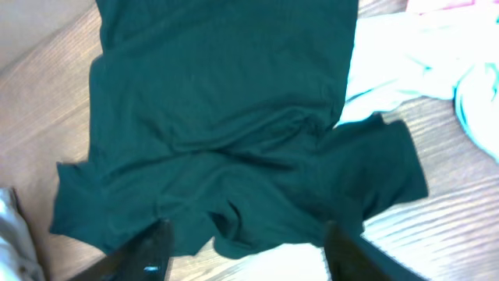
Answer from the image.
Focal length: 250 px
Is the light blue cloth near x=426, y=55 less or more of a hazard to an arm working on the left side of the view than to one on the right?
1: less
2: more

1

With the camera turning rightward, would whatever is at the centre of the current view leave the shot earlier or later than the light blue cloth near x=426, y=55?
1: earlier
2: later

1

